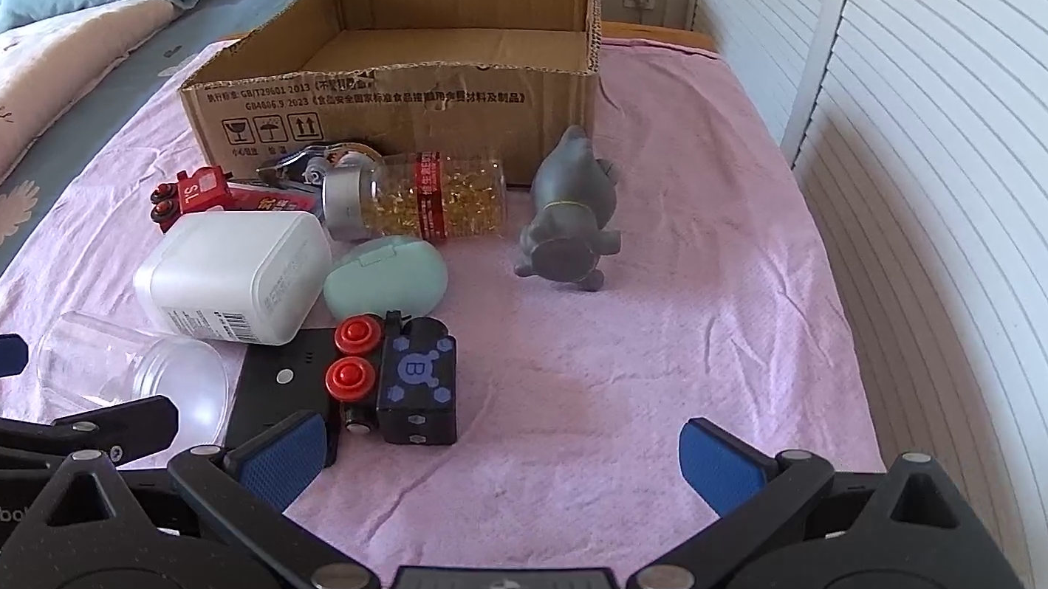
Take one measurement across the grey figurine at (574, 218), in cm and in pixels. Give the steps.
True size ≈ 6.8 cm
Edge pixels: (561, 282), (591, 142)
Size in pixels = √((591 - 561)² + (282 - 142)²) = 143 px
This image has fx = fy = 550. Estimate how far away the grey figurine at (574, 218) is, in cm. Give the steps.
Distance = focal length × true size / size in pixels = 550 × 6.8 / 143 = 26.2 cm
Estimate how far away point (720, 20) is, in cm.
102.8
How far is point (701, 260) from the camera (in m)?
0.28
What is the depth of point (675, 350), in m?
0.24
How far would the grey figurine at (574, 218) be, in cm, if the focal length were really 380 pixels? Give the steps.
Distance = focal length × true size / size in pixels = 380 × 6.8 / 143 = 18.1 cm
